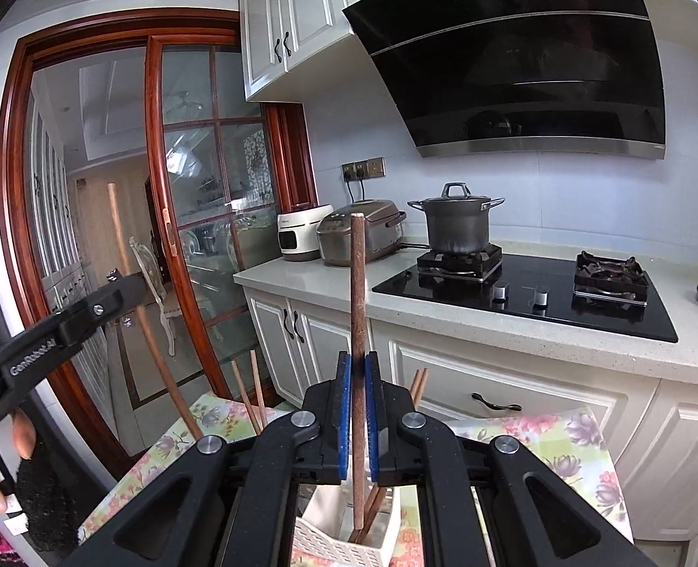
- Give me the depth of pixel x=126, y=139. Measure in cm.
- 322.7 cm.
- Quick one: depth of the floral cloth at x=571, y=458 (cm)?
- 29.6 cm.
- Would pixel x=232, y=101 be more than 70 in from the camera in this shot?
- No.
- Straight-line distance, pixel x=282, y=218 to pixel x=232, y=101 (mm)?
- 766 mm.
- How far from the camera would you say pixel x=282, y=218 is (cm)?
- 129.4 cm.
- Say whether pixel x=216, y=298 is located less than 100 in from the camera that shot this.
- Yes.
